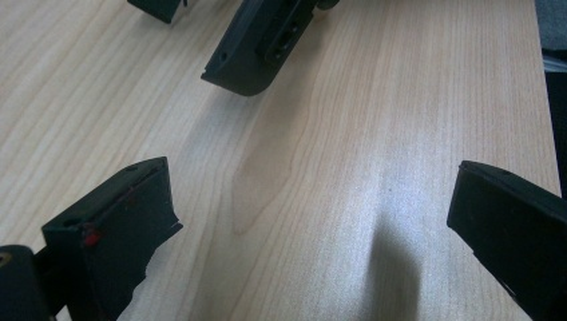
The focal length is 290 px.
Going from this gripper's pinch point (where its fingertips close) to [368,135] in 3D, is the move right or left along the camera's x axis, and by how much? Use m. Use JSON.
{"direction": "right", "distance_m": 0.030}

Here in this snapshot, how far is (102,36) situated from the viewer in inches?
6.29

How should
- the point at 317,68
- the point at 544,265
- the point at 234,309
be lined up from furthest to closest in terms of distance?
the point at 317,68 > the point at 234,309 > the point at 544,265

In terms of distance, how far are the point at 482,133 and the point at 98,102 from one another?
185 millimetres

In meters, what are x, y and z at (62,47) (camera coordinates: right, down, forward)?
(-0.120, -0.061, 0.156)

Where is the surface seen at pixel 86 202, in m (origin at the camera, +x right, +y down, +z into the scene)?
(-0.041, 0.009, 0.060)

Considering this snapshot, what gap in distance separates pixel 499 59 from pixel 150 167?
184mm

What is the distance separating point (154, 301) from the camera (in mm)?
102

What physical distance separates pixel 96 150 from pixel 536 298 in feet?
0.518

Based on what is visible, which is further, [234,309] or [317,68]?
[317,68]

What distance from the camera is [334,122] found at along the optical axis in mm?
138

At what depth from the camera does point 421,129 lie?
13.7 cm

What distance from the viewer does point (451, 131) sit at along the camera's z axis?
0.137 meters

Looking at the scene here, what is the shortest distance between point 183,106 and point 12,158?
0.248 feet

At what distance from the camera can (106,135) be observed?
0.132 meters

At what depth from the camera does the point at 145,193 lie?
0.072m

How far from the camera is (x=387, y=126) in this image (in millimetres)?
137

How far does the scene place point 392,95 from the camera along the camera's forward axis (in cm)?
14.6

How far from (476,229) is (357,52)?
4.38 inches

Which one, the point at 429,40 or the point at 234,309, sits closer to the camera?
the point at 234,309

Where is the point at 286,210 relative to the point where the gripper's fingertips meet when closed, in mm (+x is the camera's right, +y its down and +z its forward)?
(-8, 13, 4)

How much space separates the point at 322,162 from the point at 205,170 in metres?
0.051

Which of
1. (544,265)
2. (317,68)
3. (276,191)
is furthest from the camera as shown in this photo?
(317,68)

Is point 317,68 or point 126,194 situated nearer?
point 126,194

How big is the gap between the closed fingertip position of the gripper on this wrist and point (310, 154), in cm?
1.9

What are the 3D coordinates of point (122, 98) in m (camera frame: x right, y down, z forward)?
(-0.079, -0.031, 0.141)

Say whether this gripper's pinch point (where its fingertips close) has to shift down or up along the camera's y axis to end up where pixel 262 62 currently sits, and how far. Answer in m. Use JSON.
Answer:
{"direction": "up", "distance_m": 0.043}
